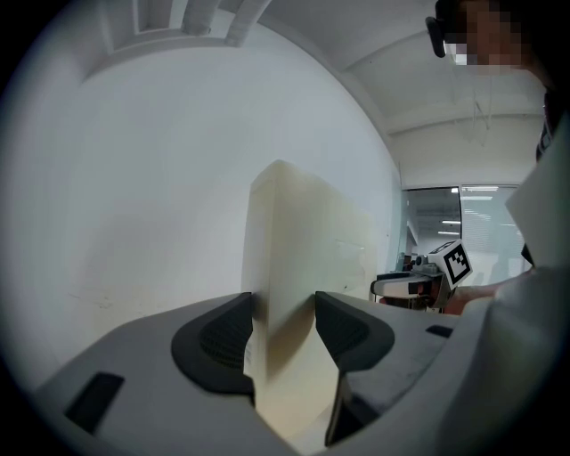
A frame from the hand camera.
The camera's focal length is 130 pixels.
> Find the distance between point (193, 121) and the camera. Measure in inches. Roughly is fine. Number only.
12
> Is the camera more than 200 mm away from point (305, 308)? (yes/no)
No
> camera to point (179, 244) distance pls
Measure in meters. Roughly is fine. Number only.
0.32
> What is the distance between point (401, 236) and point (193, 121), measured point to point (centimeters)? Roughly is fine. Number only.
241
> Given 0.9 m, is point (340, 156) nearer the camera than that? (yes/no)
Yes
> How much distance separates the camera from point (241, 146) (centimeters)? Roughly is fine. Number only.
40
